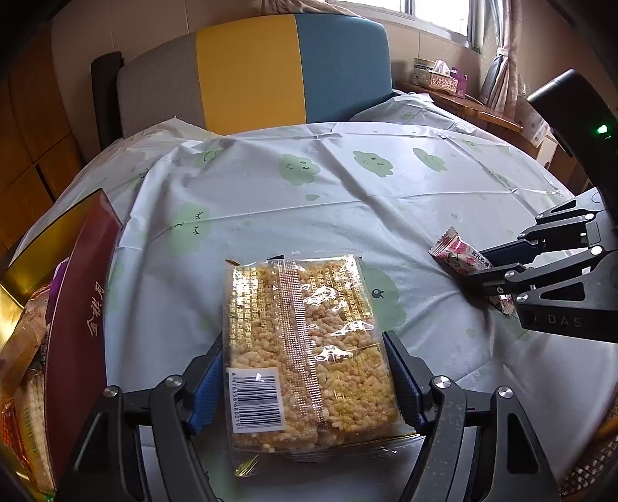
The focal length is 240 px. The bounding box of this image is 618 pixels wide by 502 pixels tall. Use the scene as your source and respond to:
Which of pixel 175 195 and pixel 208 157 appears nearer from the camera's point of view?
pixel 175 195

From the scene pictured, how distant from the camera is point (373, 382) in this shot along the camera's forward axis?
0.09m

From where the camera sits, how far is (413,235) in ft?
0.58

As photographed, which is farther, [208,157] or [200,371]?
[208,157]

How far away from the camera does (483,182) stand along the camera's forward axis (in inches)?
9.68

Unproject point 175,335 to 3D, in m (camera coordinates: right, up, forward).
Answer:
(-0.079, -0.040, 0.122)

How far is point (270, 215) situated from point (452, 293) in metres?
0.15

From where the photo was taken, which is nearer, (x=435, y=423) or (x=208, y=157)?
(x=435, y=423)

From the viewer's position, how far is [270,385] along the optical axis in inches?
3.31

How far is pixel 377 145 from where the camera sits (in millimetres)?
291

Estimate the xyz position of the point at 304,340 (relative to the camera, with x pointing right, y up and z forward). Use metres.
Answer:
(-0.001, -0.030, 0.098)

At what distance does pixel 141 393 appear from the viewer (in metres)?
0.06

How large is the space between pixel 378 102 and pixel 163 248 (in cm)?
95.4

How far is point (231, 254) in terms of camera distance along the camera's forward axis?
16.2 cm

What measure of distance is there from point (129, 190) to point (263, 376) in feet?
1.04

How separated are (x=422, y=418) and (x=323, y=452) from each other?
0.169 ft

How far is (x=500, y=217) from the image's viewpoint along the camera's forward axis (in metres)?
0.20

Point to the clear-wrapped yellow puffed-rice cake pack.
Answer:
[309,347]
